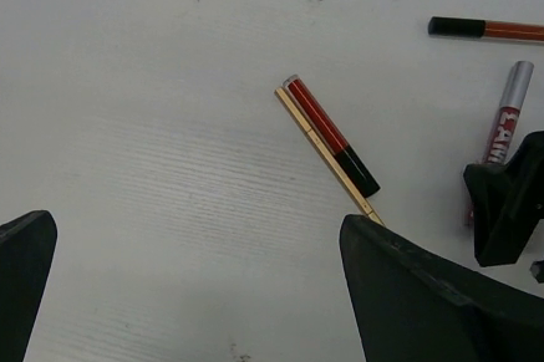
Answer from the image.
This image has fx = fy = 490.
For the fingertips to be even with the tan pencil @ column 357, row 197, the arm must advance 12 cm.
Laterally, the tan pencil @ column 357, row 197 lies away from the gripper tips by 11 cm to the right.
